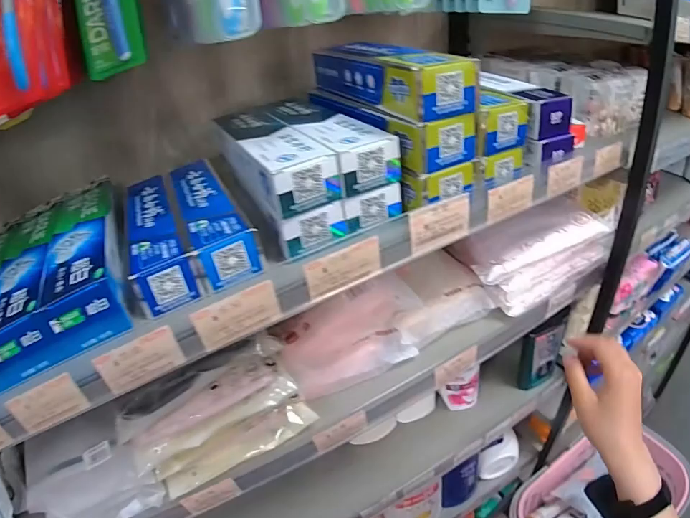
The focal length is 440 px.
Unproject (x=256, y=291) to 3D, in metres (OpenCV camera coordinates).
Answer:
(-0.056, 0.020, 0.271)

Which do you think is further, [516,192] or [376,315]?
[376,315]

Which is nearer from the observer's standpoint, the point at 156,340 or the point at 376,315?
the point at 156,340

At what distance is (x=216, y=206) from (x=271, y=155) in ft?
0.217

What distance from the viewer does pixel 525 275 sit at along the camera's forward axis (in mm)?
460

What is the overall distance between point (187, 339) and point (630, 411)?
0.392 m

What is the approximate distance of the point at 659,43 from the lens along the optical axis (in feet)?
1.065

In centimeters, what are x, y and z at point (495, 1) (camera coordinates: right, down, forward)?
(15.0, -27.8, 39.2)

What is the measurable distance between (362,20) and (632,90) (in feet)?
1.275

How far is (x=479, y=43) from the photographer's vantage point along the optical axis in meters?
0.590

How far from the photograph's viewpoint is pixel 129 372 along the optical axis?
0.246 metres

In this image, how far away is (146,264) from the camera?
0.271 meters

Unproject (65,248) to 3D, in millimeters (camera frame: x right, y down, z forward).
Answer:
(-221, -9, 295)

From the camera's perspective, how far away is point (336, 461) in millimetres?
610

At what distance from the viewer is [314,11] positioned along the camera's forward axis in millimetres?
264

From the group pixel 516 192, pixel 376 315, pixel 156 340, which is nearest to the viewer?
pixel 156 340

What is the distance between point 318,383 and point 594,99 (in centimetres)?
46.1

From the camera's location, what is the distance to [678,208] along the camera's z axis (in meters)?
0.615

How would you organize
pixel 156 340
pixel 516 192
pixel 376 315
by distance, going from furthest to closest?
pixel 376 315, pixel 516 192, pixel 156 340

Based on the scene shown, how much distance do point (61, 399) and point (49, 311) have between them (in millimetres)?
56

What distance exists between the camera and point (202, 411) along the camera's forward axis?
0.330m

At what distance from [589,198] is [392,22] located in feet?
1.222
